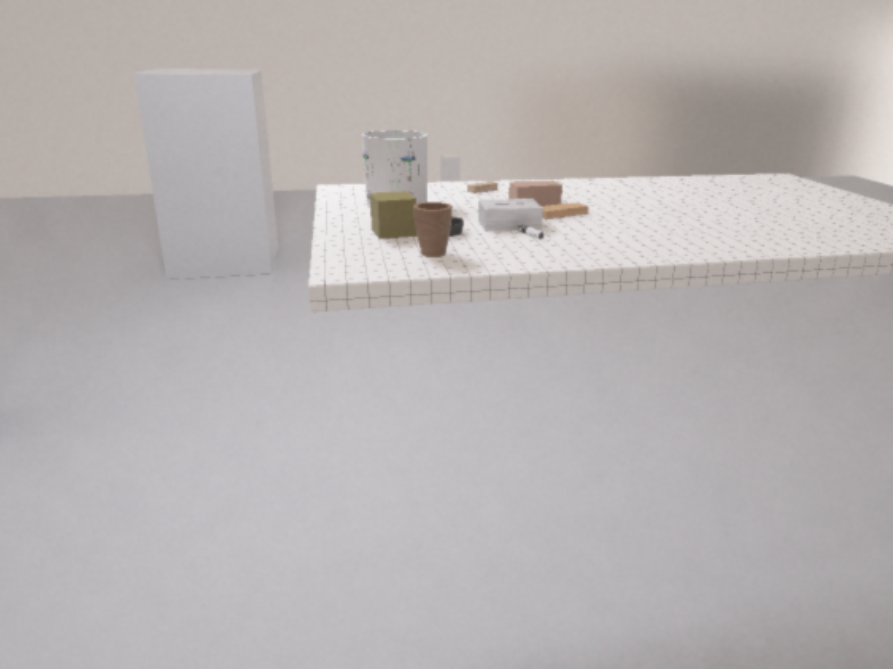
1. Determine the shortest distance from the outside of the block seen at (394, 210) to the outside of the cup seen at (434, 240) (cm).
5.9cm
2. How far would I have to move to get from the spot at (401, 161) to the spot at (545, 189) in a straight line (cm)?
22.7cm
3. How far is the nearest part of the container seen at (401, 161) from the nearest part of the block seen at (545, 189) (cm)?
12.9cm
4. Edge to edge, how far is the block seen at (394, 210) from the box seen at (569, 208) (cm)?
19.4cm
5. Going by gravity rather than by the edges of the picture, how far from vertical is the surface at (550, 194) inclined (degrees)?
1 deg
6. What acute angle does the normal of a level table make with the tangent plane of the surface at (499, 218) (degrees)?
1 deg
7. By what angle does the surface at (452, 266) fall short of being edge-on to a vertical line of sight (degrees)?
90 deg
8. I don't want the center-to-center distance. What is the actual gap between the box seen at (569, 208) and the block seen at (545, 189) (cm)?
3.8cm
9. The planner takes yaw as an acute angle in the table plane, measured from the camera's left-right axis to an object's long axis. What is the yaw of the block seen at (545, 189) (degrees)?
13 deg
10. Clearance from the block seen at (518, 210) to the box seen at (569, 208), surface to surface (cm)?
1.6cm
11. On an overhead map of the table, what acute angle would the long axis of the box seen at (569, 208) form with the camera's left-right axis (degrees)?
27 deg
